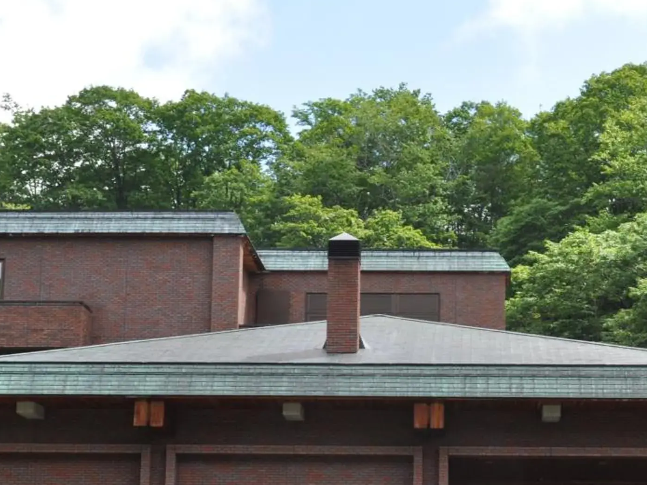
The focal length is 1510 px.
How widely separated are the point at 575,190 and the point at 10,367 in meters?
52.0

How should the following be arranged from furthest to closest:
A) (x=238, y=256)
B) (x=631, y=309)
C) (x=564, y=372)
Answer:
1. (x=631, y=309)
2. (x=238, y=256)
3. (x=564, y=372)

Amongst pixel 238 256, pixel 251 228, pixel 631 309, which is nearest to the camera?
pixel 238 256

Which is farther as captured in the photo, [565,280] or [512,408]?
[565,280]

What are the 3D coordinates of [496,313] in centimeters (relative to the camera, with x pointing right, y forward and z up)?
(548, 4763, -226)

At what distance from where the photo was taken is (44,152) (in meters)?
79.6

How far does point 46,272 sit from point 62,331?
2.07 m

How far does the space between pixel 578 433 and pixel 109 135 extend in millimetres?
52522

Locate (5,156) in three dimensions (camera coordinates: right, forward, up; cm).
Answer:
(-1683, 8121, 454)

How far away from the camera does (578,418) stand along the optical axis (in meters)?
31.8

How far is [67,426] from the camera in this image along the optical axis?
32438 mm

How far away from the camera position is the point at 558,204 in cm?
7812

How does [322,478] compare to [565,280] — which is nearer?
[322,478]

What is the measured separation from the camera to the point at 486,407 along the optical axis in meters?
31.8

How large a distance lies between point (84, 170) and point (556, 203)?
24.8 meters

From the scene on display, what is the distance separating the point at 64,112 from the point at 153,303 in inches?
1447

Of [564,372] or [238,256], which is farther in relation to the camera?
[238,256]

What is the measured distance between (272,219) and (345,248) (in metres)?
44.9

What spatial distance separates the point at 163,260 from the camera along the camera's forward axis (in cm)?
4553

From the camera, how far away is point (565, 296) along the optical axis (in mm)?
63463

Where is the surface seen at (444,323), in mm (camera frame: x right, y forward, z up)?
(3438, 42672, -2305)

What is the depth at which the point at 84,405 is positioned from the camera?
3232 centimetres

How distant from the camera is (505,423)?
31.8 meters
